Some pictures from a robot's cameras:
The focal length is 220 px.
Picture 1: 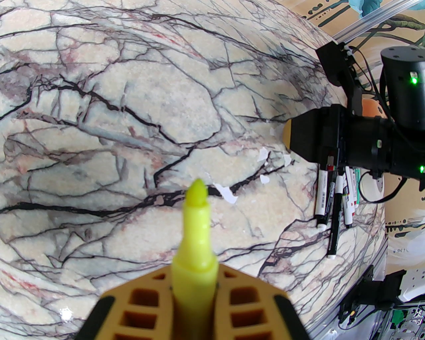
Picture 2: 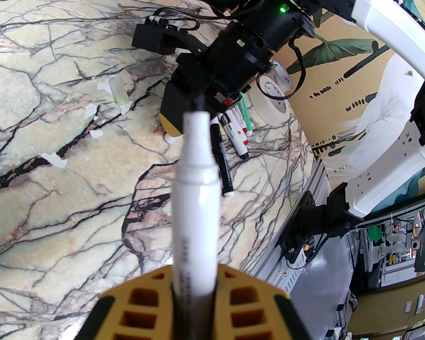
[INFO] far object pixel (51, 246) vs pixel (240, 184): pixel (240, 184)
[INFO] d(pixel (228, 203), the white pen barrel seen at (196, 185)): 27.1cm
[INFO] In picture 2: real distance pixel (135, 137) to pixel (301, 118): 58.1cm
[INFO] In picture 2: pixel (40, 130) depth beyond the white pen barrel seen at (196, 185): 13.1cm
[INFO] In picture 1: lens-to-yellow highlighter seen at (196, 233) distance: 5.8cm
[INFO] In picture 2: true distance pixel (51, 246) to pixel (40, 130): 11.8cm
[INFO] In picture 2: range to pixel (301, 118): 64.4cm
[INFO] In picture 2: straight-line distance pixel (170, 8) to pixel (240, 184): 40.0cm
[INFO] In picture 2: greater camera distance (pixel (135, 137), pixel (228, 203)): pixel (228, 203)
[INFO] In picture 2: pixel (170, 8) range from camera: 39.4cm
